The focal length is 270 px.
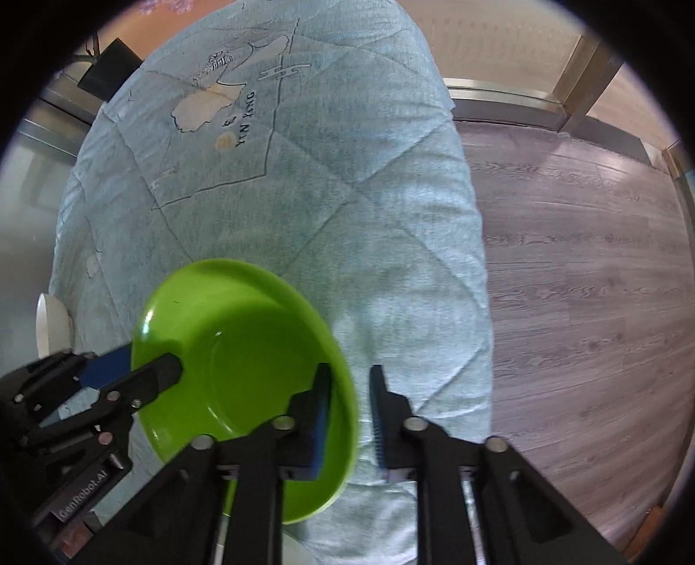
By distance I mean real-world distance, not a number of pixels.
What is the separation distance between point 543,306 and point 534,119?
0.516 metres

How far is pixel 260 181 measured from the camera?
14.0 centimetres

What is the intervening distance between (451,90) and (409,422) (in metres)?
0.724

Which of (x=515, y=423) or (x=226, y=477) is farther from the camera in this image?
(x=515, y=423)

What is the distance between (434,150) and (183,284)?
5.62 inches

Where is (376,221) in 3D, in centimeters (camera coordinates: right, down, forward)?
(1.3, -3.7, 12.7)

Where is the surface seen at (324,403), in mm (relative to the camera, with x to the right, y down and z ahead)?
(-9, 39, 90)

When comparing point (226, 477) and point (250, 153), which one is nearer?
point (226, 477)

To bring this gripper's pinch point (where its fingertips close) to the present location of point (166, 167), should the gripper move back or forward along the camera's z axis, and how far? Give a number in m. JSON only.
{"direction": "forward", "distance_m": 0.031}

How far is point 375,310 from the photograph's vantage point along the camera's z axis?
125 mm

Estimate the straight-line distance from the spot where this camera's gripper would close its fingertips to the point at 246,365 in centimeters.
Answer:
5.7

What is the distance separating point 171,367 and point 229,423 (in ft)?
0.163

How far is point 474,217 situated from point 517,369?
0.533 metres

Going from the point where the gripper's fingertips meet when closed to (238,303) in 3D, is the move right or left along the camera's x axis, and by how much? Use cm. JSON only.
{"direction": "left", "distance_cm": 5.7}

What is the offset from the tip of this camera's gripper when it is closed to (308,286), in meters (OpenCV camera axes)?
(-0.022, -0.042, 0.002)

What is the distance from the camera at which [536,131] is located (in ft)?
1.643

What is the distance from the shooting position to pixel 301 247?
0.437 feet

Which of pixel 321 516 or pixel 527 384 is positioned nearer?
pixel 321 516

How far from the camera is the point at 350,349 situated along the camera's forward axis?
126mm

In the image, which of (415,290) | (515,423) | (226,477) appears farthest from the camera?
(515,423)

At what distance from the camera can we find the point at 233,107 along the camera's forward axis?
5.92 inches

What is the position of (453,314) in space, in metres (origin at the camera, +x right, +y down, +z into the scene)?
(0.049, 0.008, 0.118)

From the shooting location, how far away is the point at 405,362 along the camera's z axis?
0.121m

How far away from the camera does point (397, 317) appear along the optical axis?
0.122 meters

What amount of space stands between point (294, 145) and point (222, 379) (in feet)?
0.471

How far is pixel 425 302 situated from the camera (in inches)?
4.74

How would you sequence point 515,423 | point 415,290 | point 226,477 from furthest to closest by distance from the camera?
point 515,423, point 415,290, point 226,477
